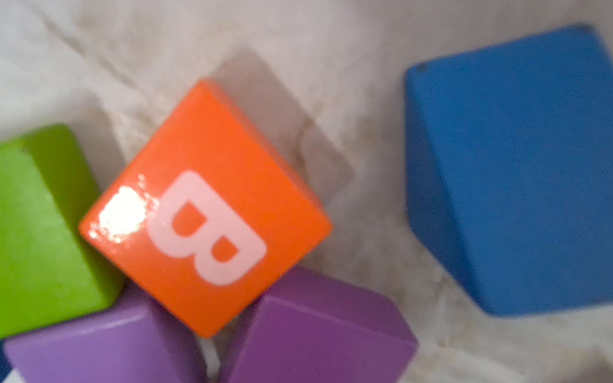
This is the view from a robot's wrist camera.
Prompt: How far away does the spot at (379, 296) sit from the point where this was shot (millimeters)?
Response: ~78 mm

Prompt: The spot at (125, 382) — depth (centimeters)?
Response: ~6.0 cm

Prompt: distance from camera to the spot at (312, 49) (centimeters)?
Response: ~6.4 cm

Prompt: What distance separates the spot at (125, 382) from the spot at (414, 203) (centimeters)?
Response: ~6.2 cm

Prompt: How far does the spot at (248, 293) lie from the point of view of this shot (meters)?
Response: ~0.059 m

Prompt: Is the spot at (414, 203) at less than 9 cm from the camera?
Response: yep

